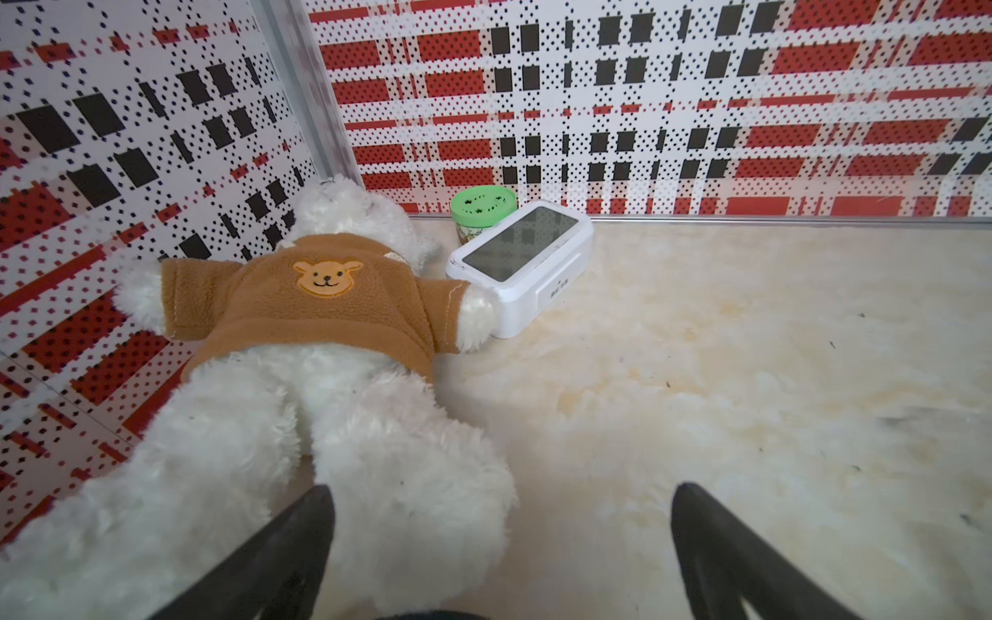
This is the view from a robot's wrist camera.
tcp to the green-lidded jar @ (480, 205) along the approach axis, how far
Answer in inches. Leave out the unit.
12.7
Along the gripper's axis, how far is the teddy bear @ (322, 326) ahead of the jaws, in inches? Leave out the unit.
4.4
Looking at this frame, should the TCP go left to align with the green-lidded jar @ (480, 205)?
Yes.
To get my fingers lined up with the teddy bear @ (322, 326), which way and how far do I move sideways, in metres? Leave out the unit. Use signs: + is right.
-0.103
